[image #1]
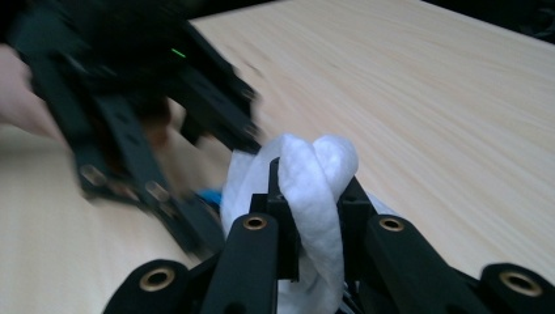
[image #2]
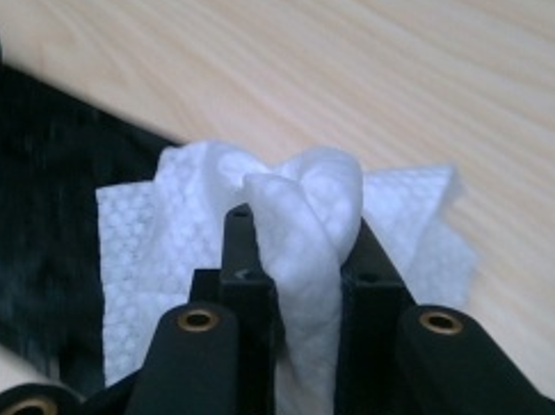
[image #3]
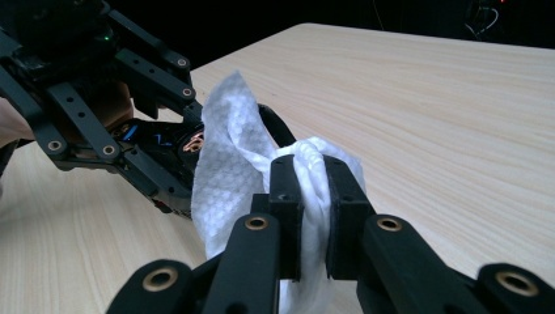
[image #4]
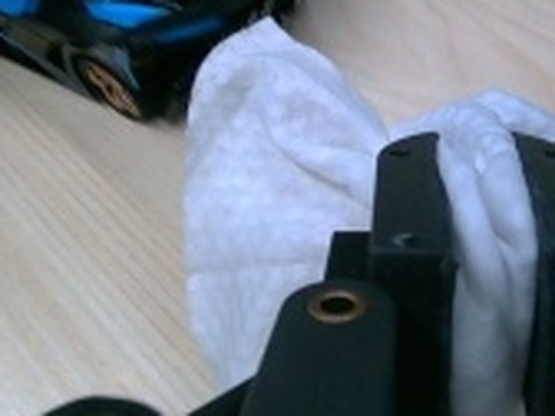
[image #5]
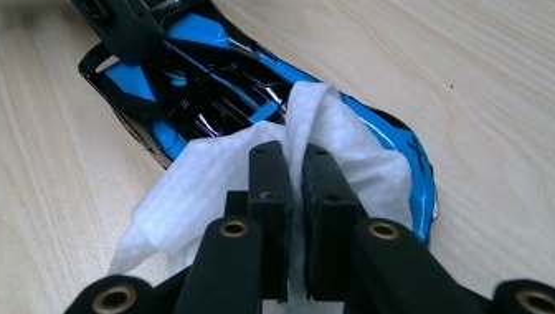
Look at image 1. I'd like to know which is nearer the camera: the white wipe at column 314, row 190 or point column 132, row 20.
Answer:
the white wipe at column 314, row 190
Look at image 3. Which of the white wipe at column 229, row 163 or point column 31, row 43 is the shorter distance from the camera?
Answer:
the white wipe at column 229, row 163
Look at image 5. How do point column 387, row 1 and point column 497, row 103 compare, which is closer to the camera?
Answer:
point column 497, row 103
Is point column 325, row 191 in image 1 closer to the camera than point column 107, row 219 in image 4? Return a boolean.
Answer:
true
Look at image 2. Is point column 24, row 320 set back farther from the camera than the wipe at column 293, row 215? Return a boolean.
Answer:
true
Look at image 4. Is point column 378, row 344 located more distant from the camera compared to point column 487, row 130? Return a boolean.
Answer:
false
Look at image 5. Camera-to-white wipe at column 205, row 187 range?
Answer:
approximately 3.7 inches
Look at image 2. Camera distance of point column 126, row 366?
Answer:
approximately 3.4 inches
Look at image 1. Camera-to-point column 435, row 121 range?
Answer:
approximately 9.9 inches
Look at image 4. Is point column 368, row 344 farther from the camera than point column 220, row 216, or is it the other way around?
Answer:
point column 220, row 216
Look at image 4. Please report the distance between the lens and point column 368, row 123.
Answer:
approximately 4.4 inches
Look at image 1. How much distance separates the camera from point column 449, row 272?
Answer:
approximately 2.1 inches
